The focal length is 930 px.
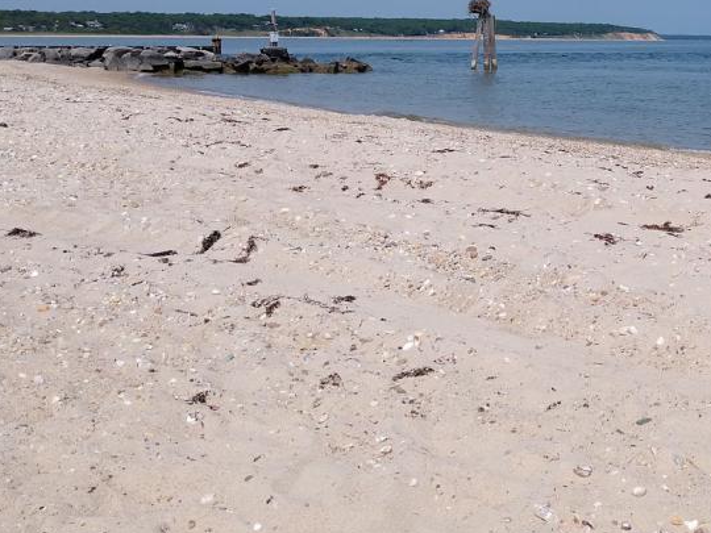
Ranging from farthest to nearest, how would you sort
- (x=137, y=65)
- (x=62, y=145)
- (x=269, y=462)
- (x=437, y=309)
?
(x=137, y=65) → (x=62, y=145) → (x=437, y=309) → (x=269, y=462)

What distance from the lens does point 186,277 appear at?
241 inches

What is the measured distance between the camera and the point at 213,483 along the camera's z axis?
390 cm

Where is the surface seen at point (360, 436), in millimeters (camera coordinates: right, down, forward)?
(38, 728, 4156)

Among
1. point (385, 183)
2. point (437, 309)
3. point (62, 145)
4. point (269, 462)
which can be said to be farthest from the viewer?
point (62, 145)

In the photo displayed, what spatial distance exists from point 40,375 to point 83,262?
170cm

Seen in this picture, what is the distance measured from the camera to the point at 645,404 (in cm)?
420

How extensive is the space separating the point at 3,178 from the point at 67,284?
3509 millimetres

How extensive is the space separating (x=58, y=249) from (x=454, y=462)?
383 cm

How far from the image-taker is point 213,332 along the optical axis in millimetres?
5287

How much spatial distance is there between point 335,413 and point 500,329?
1.31 metres

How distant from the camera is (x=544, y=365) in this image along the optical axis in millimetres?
4677

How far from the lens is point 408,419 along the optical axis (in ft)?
14.0

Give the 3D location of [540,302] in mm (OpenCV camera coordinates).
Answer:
(1116, 220, 5556)

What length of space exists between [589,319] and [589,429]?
1.34m

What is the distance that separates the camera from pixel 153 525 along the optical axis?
3.67 meters

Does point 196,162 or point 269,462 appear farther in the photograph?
point 196,162

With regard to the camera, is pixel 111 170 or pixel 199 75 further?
pixel 199 75

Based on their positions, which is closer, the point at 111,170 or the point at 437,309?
the point at 437,309

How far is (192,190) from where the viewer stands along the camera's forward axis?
339 inches

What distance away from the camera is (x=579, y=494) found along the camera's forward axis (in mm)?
3589

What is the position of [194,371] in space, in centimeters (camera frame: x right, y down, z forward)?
(-75, 50, 485)

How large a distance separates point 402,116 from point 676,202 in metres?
16.1
